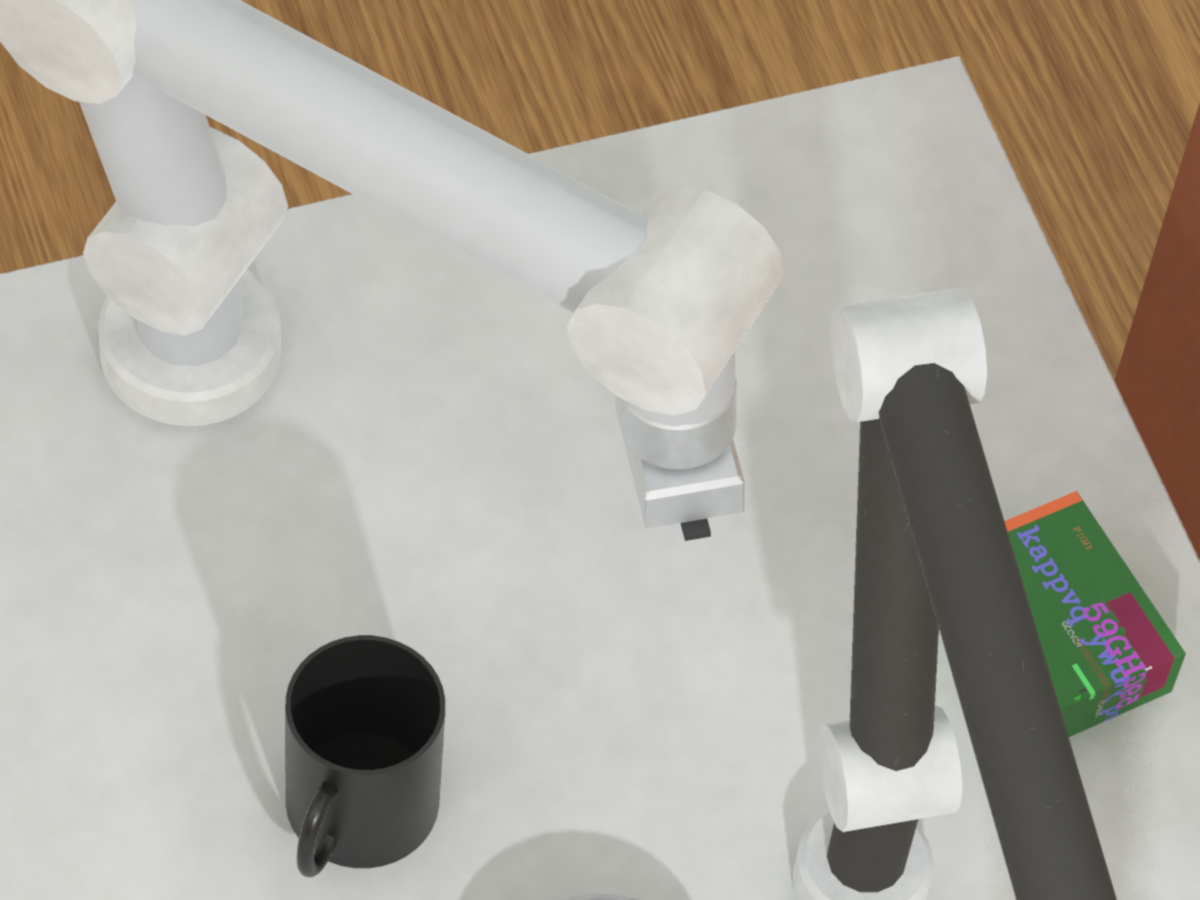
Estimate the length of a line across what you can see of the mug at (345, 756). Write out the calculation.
True size ≈ 8.8 cm
Endpoints: (285, 756), (442, 756)
Size in pixels = 442 - 285 = 157 px
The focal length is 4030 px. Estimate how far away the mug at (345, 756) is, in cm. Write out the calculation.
Distance from the camera = focal length × true size / size in pixels = 4030 × 8.8 / 157 = 225.9 cm
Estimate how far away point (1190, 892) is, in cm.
234.5
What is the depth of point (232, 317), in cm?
244.1
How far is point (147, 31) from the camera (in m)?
2.212
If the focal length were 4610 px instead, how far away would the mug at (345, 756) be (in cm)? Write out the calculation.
Distance from the camera = focal length × true size / size in pixels = 4610 × 8.8 / 157 = 258.4 cm
